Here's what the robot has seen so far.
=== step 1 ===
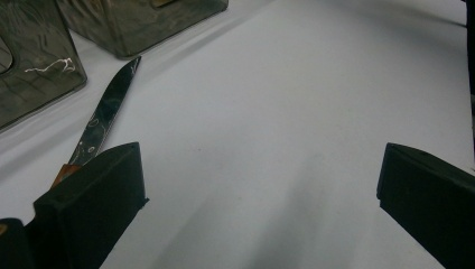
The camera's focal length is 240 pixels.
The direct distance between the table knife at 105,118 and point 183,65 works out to 8 cm.
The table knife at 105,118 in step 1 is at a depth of 16 cm.
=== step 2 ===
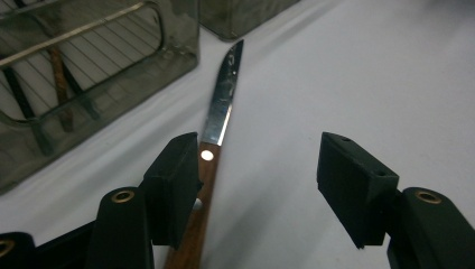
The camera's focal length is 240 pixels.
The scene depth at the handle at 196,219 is 12 cm.
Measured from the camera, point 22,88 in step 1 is 14 cm away.
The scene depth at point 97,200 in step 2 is 13 cm.
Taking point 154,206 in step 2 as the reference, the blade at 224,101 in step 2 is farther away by 10 cm.
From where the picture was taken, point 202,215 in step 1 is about 13 cm away.
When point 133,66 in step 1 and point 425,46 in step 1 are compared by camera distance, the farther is point 425,46 in step 1.
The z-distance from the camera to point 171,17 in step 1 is 21 cm.
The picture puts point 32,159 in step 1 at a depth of 14 cm.
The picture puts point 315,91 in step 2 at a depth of 19 cm.
